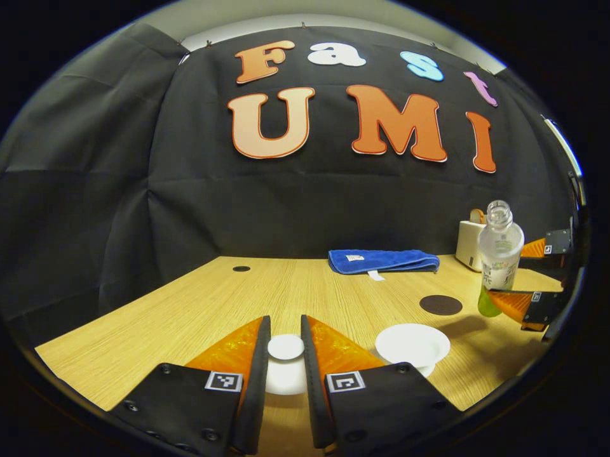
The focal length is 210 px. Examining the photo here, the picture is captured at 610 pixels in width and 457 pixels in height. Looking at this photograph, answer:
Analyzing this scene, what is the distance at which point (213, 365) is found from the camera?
69 millimetres

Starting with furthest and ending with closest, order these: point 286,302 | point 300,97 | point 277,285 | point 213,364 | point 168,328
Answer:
point 300,97 > point 277,285 > point 286,302 > point 168,328 > point 213,364

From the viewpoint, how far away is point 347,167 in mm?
633

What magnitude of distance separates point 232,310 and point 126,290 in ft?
1.47

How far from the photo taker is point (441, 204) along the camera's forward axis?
61.0 centimetres

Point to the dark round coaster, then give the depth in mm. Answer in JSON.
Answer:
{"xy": [440, 304], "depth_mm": 327}

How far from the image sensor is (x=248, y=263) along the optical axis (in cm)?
65.3

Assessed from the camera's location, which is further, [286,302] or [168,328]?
[286,302]

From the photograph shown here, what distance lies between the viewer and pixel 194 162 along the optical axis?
2.012ft

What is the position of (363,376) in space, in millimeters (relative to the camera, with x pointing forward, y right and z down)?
(62, 27, 70)

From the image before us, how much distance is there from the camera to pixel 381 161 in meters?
0.61

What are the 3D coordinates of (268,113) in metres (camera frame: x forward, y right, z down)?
(0.600, -0.116, -0.462)

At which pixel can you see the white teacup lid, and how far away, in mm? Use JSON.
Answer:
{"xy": [286, 355], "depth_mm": 90}

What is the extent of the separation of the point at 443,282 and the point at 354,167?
48.1 centimetres

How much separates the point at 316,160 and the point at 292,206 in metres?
0.19

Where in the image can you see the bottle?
(500,251)

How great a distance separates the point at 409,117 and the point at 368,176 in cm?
31.1

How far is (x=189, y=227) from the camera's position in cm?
65.6

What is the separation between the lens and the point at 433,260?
1.758 feet

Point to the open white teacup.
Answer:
(412, 345)

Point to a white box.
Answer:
(468,245)

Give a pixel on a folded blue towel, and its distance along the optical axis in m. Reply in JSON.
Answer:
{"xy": [383, 260], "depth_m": 0.602}

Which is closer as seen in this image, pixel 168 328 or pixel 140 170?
pixel 168 328
